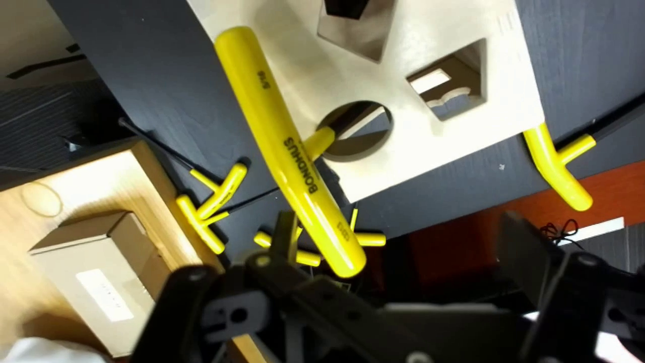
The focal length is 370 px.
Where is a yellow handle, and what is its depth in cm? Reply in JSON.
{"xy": [240, 54], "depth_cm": 15.8}
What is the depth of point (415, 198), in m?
0.387
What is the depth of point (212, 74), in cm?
32.9
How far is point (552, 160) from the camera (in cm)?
34.1
